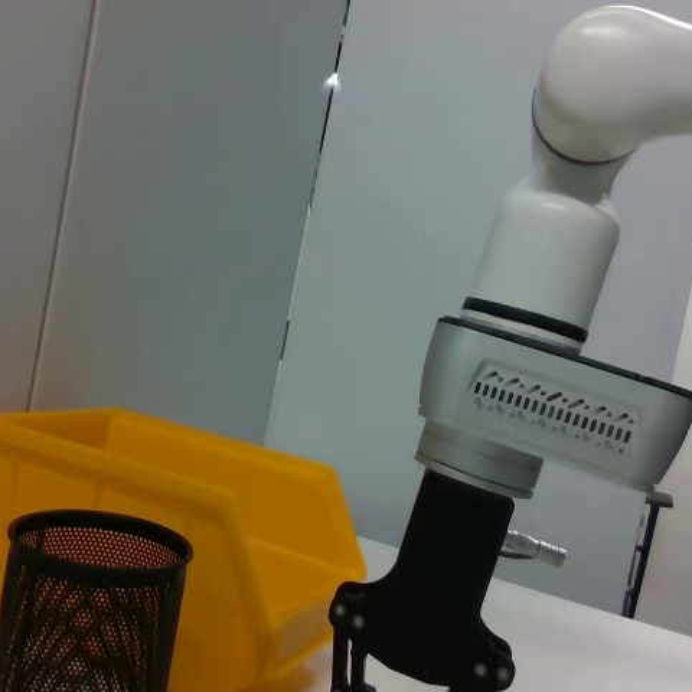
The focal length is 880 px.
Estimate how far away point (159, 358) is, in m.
0.756
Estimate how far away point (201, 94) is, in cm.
73.2
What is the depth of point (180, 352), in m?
0.786
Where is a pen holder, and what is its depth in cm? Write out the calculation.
Location: (95, 597)
Edge pixels: (2, 595), (177, 620)
Apparent size = sqrt((177 - 2)**2 + (620 - 595)**2) = 177 px
True size ~ 7.6 cm
Depth = focal length * true size / apparent size = 880 * 7.6 / 177 = 37.8 cm
